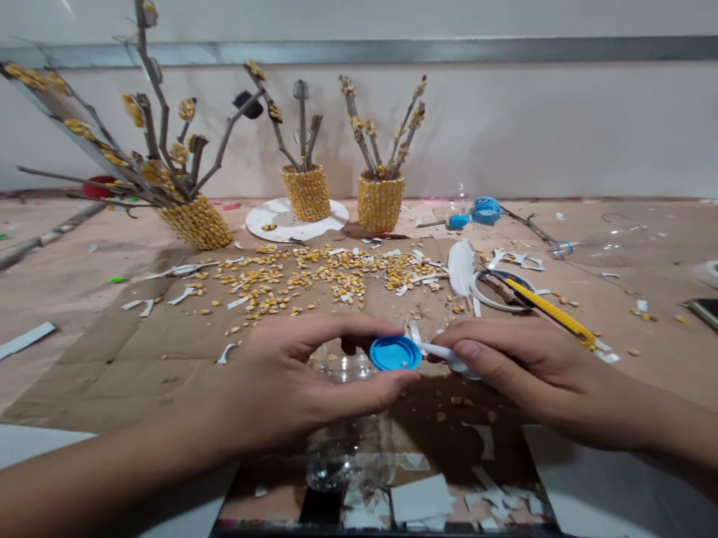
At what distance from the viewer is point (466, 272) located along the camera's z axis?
1.164ft

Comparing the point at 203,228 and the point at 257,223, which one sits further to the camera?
the point at 257,223

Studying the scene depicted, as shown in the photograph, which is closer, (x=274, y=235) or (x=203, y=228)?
(x=203, y=228)

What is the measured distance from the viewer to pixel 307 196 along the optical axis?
41.8 centimetres

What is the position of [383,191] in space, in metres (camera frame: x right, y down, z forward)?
(0.037, -0.157, 0.357)

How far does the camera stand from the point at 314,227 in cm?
45.6

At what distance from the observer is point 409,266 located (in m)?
0.365

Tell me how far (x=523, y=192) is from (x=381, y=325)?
0.602 metres

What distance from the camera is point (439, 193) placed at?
53.2 centimetres

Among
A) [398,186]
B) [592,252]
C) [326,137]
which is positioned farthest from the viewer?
[326,137]

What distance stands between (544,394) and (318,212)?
0.442 m

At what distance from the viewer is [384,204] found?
0.382 metres

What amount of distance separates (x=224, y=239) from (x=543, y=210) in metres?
0.655

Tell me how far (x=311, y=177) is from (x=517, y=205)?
45.5cm

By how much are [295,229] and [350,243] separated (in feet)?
0.405

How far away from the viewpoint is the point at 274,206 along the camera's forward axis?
0.520 meters

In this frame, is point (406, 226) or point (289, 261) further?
point (406, 226)

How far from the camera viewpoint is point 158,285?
0.353m

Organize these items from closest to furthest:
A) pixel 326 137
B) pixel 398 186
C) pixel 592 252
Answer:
pixel 398 186
pixel 592 252
pixel 326 137

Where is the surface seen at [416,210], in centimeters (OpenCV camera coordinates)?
(12.3, -16.6, 50.2)

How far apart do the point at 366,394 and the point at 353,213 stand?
0.446 m

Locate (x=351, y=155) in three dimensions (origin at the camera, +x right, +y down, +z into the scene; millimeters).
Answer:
(-14, -309, 483)

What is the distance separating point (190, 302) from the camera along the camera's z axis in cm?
32.6
